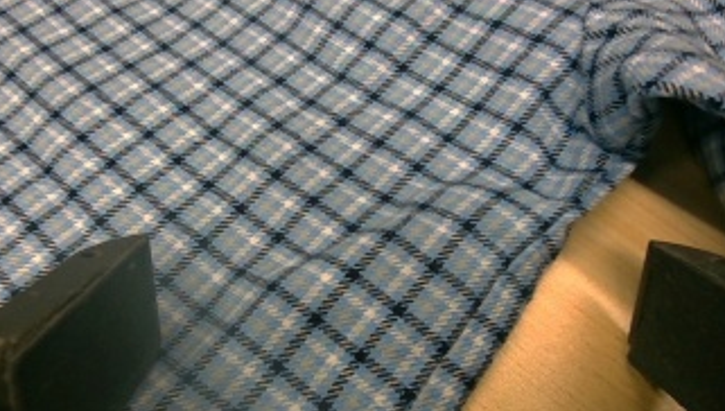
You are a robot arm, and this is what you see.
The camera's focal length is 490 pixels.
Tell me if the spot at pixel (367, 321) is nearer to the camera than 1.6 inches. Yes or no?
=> No.
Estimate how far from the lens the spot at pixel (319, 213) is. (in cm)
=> 10.7 centimeters.
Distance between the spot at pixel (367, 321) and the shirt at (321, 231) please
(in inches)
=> 0.9 inches.
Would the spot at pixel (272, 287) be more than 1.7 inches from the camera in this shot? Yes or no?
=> Yes.
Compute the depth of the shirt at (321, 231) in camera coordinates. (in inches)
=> 4.1 inches.
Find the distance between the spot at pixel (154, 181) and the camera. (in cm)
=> 11.0 centimeters.
